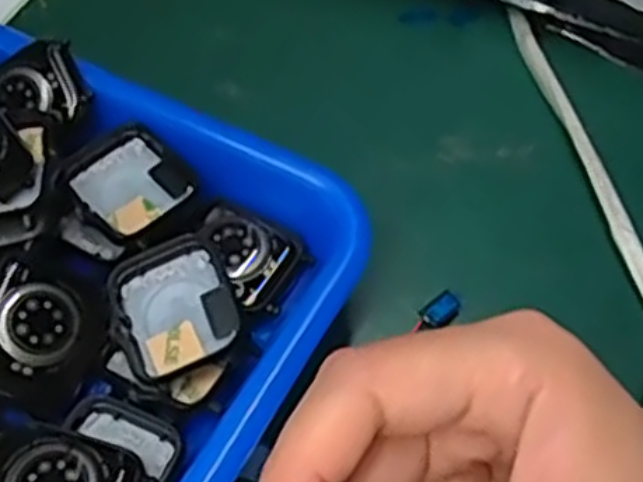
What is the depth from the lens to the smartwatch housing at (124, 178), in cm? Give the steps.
Edge pixels: (81, 220), (174, 152)
Actual span across the view ≈ 3.9 cm
Span in the image = √((174 − 81)² + (220 − 152)²) = 115 px
Focal length ≈ 940 px
Distance from the camera = focal length × actual span / span in the image = 940 × 3.9 / 115 = 31.9 cm
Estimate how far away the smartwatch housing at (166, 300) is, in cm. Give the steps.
Edge pixels: (147, 250), (198, 366)
Actual span across the view ≈ 3.9 cm
Span in the image = √((198 − 147)² + (366 − 250)²) = 127 px
Distance from the camera = focal length × actual span / span in the image = 940 × 3.9 / 127 = 28.9 cm
